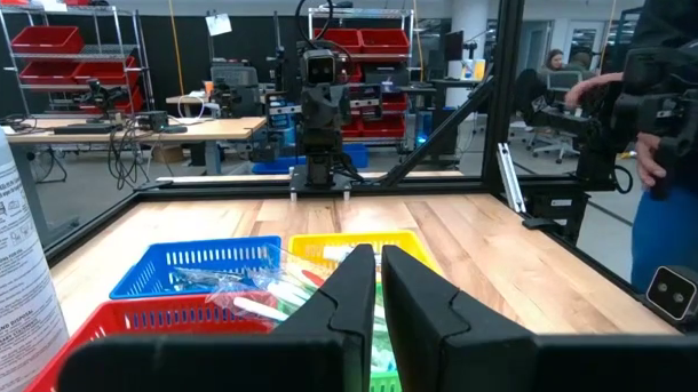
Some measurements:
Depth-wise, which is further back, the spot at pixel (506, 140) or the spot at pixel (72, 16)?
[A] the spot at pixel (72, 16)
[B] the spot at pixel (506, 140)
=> A
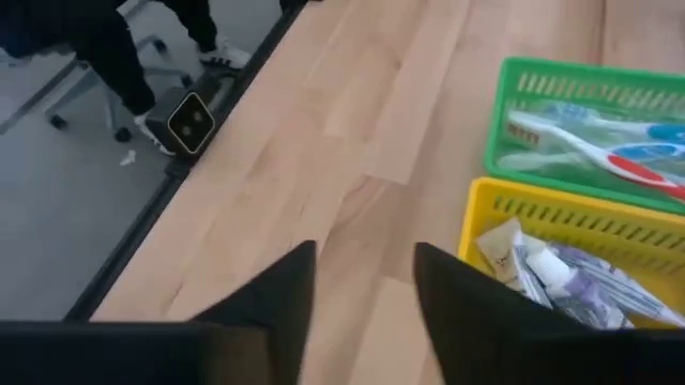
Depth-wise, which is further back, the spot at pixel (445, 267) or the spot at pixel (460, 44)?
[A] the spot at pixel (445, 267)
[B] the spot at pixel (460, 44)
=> B
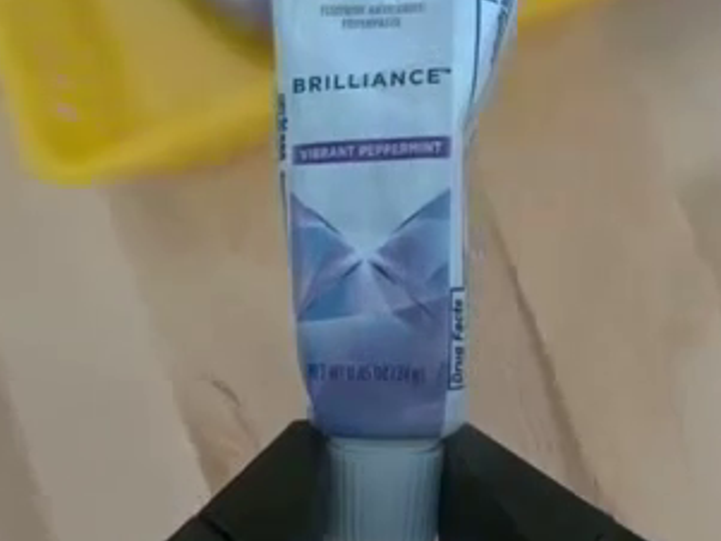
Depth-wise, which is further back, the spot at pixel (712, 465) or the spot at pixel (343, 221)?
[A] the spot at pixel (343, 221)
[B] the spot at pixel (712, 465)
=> B
